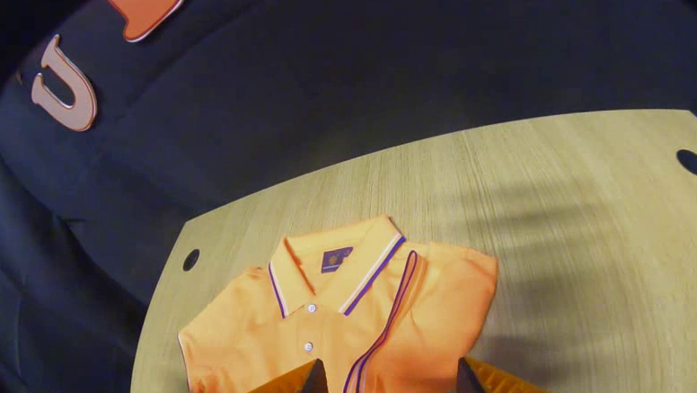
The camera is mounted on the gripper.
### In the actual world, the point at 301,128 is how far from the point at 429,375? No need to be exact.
36cm.

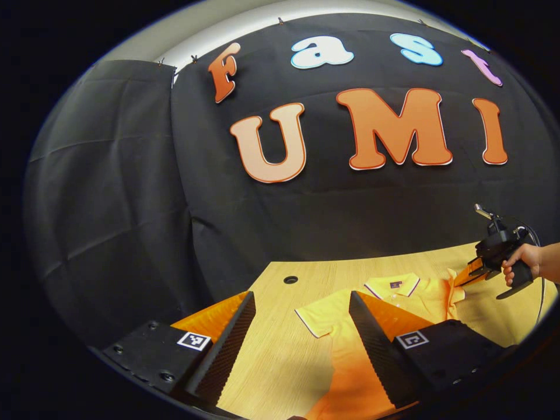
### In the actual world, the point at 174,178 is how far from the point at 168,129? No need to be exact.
31cm.

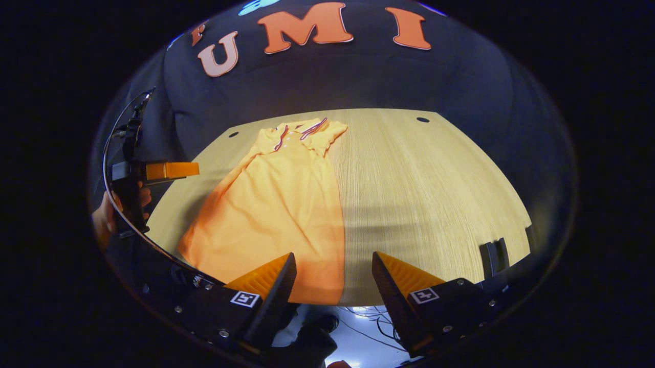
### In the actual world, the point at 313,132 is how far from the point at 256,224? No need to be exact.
33cm.

